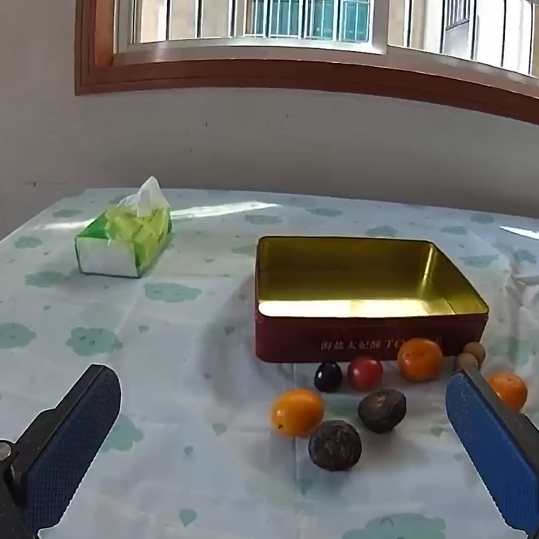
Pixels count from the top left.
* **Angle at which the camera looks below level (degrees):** 28
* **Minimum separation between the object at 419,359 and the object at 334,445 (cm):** 9.7
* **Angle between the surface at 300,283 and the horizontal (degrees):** 2
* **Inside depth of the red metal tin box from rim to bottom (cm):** 4.4
